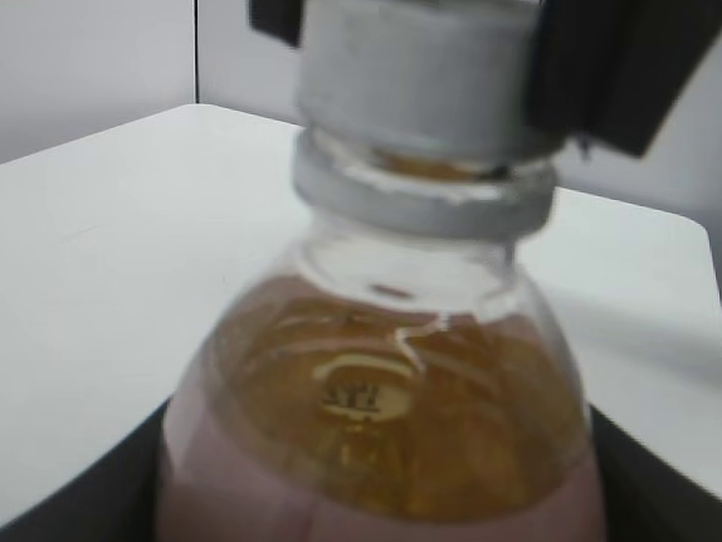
Range to the point at column 27, row 414? Give it in centimetres. Return JSON. Answer: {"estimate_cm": 29.3}
From where this photo was taken, how far away is the point at column 219, row 289? Give it in centimetres. Return JSON. Answer: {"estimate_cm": 39.9}
Quick check: how far is the point at column 27, row 414 from the point at column 258, row 205? Give it in centimetres. Return JSON. Answer: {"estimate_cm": 26.1}
The point at column 120, row 269 is how far from the camera? Give it in centimetres. Return JSON. Answer: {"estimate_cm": 40.8}
